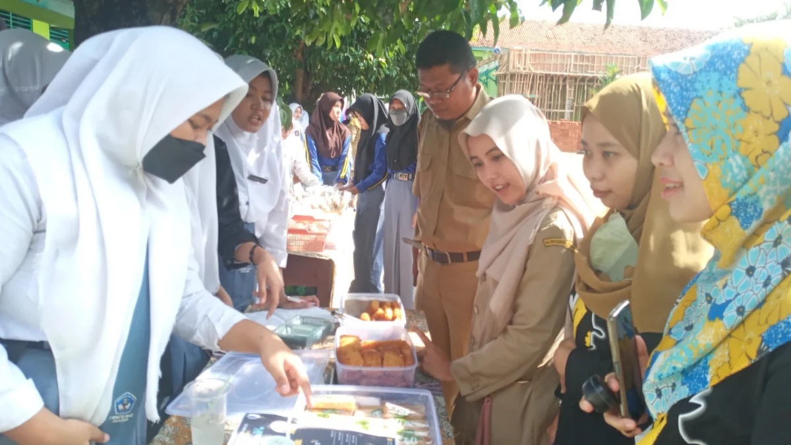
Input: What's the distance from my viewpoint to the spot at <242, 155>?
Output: 176.8 cm
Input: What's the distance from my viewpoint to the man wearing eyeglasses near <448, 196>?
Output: 187.1 cm
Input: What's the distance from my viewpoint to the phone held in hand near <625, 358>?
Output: 101.0 cm
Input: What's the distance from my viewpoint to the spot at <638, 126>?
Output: 106.5 cm
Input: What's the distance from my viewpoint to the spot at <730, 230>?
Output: 78.9 cm
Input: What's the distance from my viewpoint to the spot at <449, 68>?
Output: 180.8 cm
